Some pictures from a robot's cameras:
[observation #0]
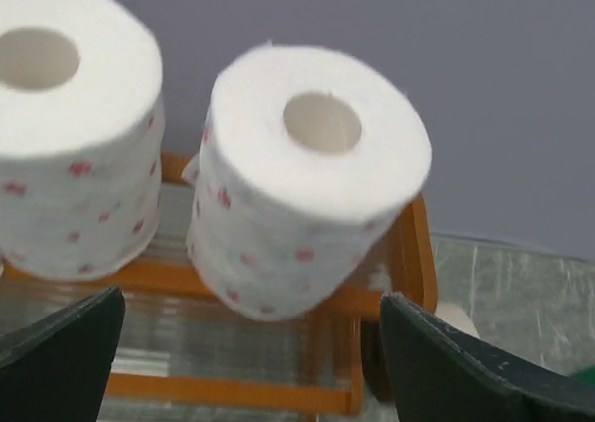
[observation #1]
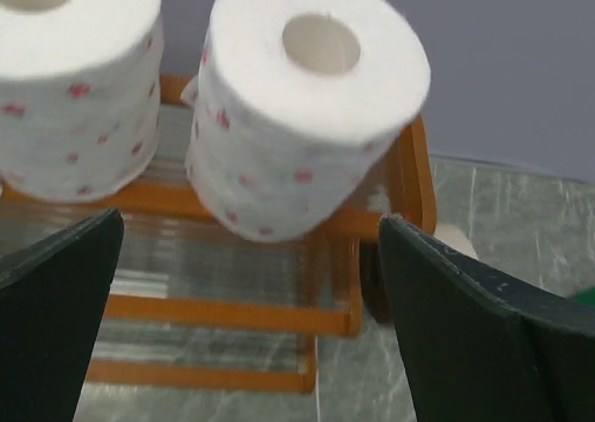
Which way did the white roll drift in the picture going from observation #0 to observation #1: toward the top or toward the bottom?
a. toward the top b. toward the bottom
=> a
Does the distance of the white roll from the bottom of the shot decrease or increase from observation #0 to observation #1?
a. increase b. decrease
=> a
